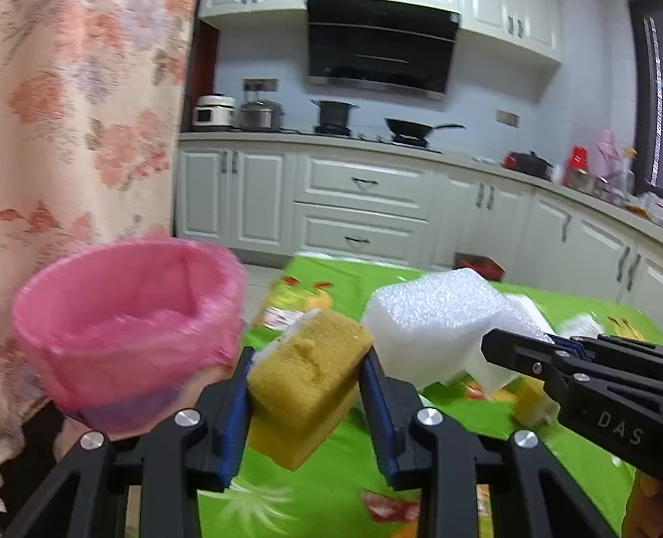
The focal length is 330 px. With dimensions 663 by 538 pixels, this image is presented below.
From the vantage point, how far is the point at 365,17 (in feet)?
5.01

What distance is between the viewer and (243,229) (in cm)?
188.2

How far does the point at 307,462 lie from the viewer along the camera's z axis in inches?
8.31

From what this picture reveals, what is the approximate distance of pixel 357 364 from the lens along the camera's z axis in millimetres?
109

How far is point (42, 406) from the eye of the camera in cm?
31.3

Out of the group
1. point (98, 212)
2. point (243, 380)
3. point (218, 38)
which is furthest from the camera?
point (218, 38)

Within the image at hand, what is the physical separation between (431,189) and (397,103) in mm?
766

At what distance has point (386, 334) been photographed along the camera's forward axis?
136 mm

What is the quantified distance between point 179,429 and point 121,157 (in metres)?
0.55

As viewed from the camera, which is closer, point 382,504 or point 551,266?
point 382,504

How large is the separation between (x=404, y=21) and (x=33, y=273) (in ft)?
6.83

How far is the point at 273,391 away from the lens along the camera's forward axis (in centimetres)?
9.3

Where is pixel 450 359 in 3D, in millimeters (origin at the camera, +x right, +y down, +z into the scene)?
(60, 45, 152)

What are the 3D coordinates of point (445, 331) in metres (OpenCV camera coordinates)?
(0.051, 0.028, 0.140)

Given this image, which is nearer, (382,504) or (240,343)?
(382,504)

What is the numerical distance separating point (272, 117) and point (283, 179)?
476 mm

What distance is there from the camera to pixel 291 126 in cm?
212.0

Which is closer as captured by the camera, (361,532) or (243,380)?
(243,380)

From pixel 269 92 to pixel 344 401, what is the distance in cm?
237.3

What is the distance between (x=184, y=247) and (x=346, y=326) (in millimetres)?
317

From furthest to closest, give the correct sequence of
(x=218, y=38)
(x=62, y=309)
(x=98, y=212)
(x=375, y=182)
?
(x=218, y=38) → (x=375, y=182) → (x=98, y=212) → (x=62, y=309)

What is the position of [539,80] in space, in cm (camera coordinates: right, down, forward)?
(153.5, -136.4, 173.8)

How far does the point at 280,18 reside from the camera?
5.415 ft
